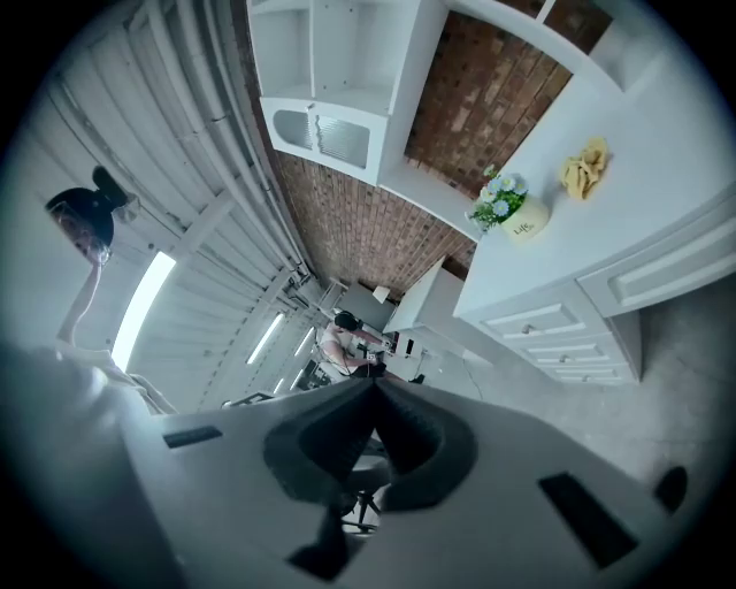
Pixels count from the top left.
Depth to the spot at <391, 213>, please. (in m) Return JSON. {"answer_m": 1.2}
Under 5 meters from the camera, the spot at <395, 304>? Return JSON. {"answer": true}
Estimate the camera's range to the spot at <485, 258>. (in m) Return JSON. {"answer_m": 0.5}
